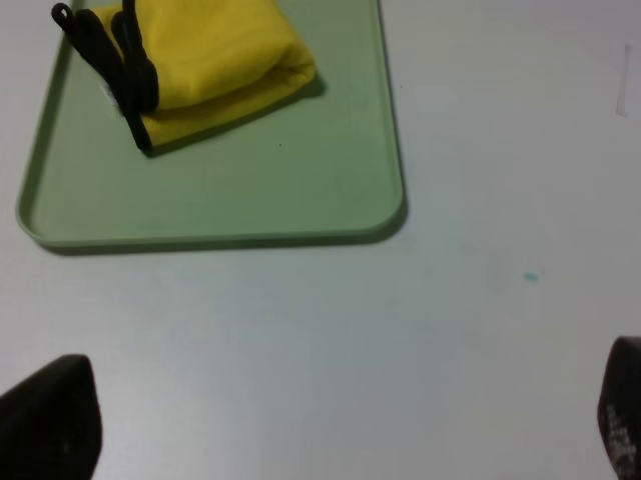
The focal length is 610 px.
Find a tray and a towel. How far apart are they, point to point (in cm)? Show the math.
Tray: pixel (305, 172), depth: about 45.1 cm
Towel: pixel (190, 67), depth: about 44.4 cm
Gap in the image plane: about 11.2 cm
Depth gap = 45.1 - 44.4 = 0.7 cm
Total distance = sqrt(gap in the image plane^2 + depth gap^2) = sqrt(11.2^2 + 0.7^2) = 11.2 cm
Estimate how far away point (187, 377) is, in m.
0.372
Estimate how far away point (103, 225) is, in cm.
42.9
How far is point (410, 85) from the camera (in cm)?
49.9
